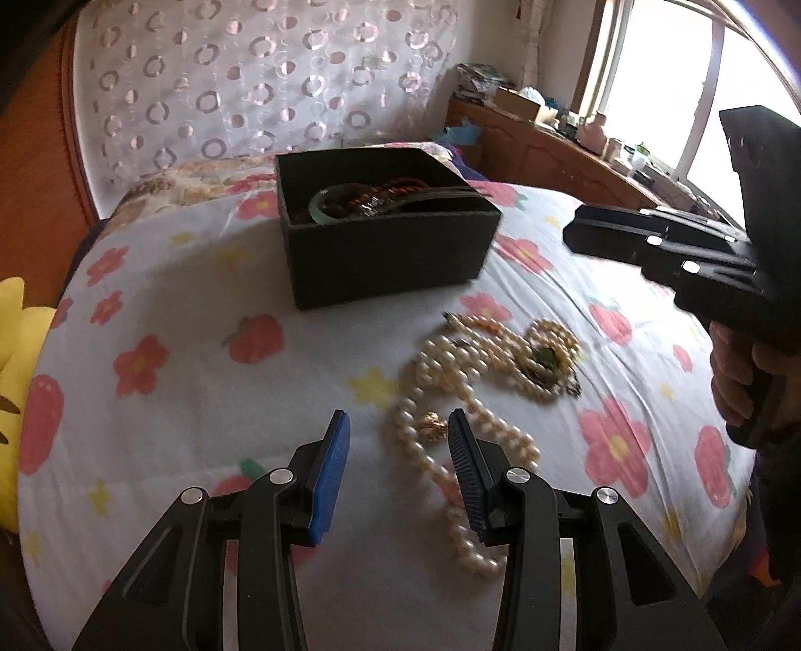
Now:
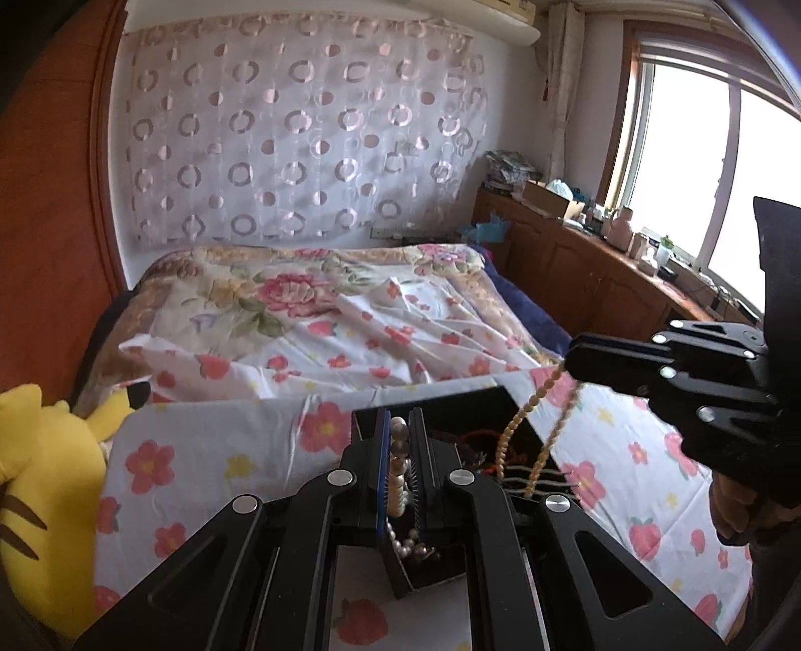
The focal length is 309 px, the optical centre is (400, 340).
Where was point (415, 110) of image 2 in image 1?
[382, 27]
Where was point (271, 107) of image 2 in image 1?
[235, 37]
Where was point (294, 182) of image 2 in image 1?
[261, 102]
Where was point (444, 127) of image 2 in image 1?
[412, 41]
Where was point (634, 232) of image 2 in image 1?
[608, 137]
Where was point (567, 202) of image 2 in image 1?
[538, 105]
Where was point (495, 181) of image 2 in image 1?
[466, 91]
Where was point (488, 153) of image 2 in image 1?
[459, 65]
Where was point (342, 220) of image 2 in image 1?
[312, 133]
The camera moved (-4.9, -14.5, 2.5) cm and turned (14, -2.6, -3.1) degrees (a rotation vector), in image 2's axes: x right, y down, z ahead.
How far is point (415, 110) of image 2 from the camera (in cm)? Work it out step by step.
In image 1: (382, 27)
Lens distortion: too large to triangulate
Depth by eye ≈ 149.1 cm
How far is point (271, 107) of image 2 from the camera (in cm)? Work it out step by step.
In image 1: (235, 37)
Lens distortion: too large to triangulate
Depth by eye ≈ 122.5 cm
